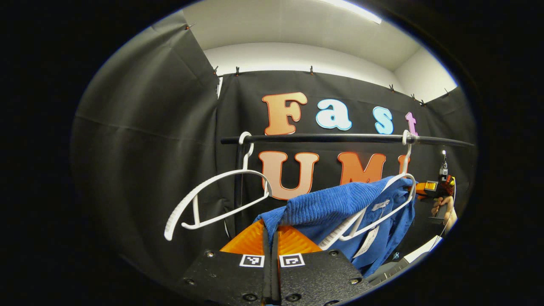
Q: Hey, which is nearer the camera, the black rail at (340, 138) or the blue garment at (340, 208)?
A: Pretty sure it's the blue garment.
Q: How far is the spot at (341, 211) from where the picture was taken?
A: The camera is 10.6 cm from the spot at (341, 211).
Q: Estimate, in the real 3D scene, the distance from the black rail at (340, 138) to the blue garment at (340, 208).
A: Around 18.2 cm, point to point.
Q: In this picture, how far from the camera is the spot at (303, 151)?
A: Maybe 76.6 cm.
